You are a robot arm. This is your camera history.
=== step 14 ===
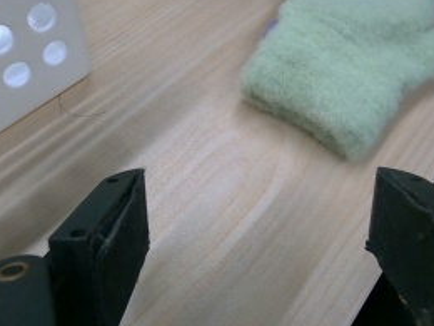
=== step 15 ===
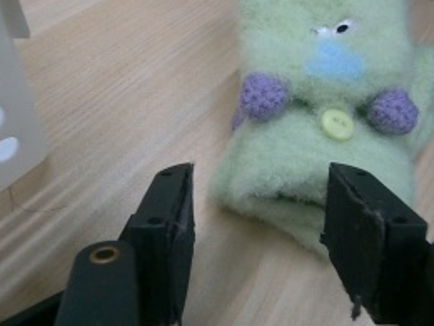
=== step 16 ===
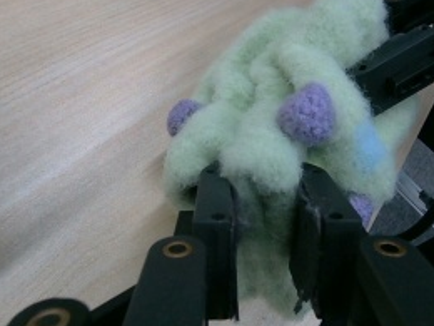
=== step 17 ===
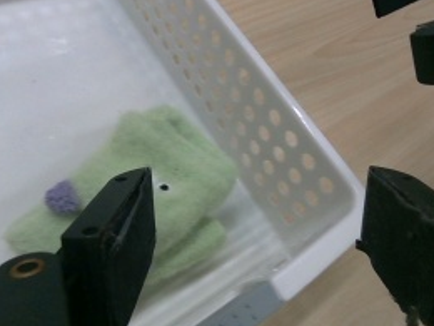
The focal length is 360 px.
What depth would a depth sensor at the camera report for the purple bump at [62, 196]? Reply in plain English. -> Along the camera's viewing axis, the purple bump at [62, 196] is 16.9 cm out.
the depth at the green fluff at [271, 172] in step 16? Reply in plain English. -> The green fluff at [271, 172] in step 16 lies at roughly 8.4 cm from the camera.
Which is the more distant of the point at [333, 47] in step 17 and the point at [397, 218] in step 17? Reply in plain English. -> From the camera's viewpoint, the farther of the point at [333, 47] in step 17 and the point at [397, 218] in step 17 is the point at [333, 47] in step 17.
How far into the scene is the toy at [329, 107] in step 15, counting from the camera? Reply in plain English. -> From where the picture was taken, the toy at [329, 107] in step 15 is about 12.6 cm away.
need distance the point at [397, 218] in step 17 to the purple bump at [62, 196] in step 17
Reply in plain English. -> The distance from the point at [397, 218] in step 17 to the purple bump at [62, 196] in step 17 is 14.3 cm.
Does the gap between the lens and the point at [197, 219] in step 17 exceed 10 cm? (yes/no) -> Yes
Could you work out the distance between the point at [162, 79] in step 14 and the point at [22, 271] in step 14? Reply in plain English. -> The Euclidean distance from the point at [162, 79] in step 14 to the point at [22, 271] in step 14 measures 10.9 cm.
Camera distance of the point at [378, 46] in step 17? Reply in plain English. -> The distance from the camera to the point at [378, 46] in step 17 is 35.1 cm.
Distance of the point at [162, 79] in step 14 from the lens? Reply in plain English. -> The z-distance from the camera to the point at [162, 79] in step 14 is 15.8 cm.
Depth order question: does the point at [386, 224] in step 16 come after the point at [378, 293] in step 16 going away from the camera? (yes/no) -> Yes
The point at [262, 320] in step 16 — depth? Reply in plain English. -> The point at [262, 320] in step 16 is at a depth of 13.5 cm.
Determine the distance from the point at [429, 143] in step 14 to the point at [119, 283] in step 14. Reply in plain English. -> The vector from the point at [429, 143] in step 14 to the point at [119, 283] in step 14 has a length of 14.2 cm.
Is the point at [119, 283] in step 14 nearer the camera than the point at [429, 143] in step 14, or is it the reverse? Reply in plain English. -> In the comparison between the point at [119, 283] in step 14 and the point at [429, 143] in step 14, the closer to the camera is the point at [119, 283] in step 14.
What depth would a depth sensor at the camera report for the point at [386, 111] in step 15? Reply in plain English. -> From the lens, the point at [386, 111] in step 15 is about 12.1 cm away.
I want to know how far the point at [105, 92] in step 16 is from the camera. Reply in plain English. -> The distance from the camera to the point at [105, 92] in step 16 comes out to 14.9 cm.
